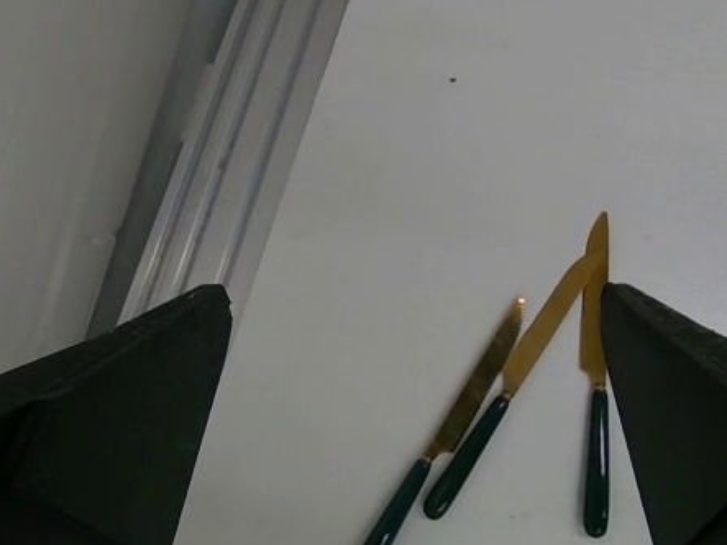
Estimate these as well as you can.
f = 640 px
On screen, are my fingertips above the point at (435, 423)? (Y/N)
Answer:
Y
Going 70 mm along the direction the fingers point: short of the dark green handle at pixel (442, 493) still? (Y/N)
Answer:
N
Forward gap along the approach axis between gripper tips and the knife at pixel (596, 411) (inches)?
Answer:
Roughly 2.9 in
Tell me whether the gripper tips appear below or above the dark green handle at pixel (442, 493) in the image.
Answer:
Above
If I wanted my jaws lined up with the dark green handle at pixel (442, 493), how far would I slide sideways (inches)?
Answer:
Right 0.4 in
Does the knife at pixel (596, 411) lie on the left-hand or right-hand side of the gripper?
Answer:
Right
